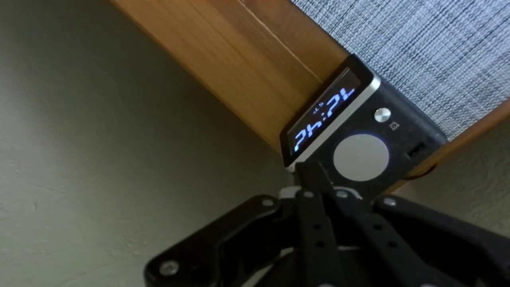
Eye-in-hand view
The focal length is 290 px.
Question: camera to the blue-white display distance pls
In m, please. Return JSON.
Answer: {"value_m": 0.247}

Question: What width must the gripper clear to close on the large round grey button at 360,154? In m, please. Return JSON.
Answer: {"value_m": 0.039}

